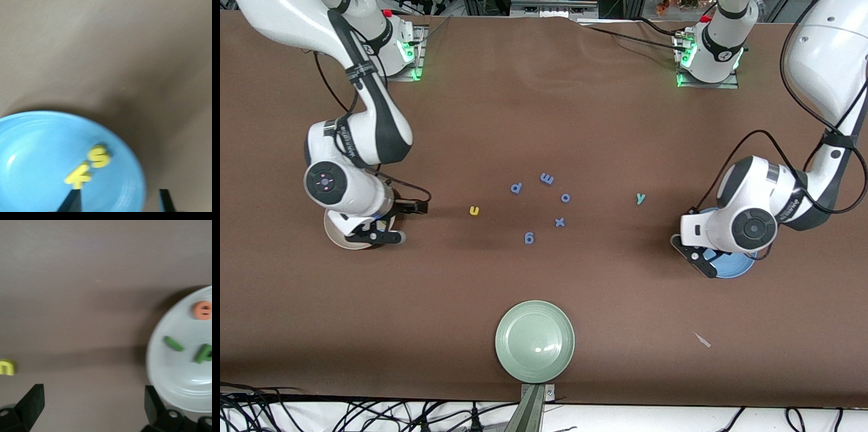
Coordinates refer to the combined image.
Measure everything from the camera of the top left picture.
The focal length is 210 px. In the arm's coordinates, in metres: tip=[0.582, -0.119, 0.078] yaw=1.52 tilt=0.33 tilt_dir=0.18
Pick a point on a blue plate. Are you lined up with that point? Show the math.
Blue plate: pixel (23, 166)
Spot straight below the gripper: (118, 152)
Offset right in the picture ~ -0.106 m
Offset up in the picture ~ -0.017 m
Picture right, in the arm's axes = (cos(yaw), sin(yaw)) = (cos(1.52), sin(1.52)) = (0.051, 0.999)
Picture up, in the arm's axes = (-sin(yaw), cos(yaw)) = (-0.999, 0.051)
Move = offset right * picture right + offset up * picture up = -0.106 * (0.051, 0.999) + (-0.017) * (-0.999, 0.051) = (0.012, -0.107) m
Target = tip + move = (0.582, -0.119) + (0.012, -0.107) = (0.594, -0.226) m
Length of the move = sqrt(0.012**2 + (-0.107)**2) = 0.108 m
Lined up (within 0.02 m)? 0.108 >= 0.02, so no
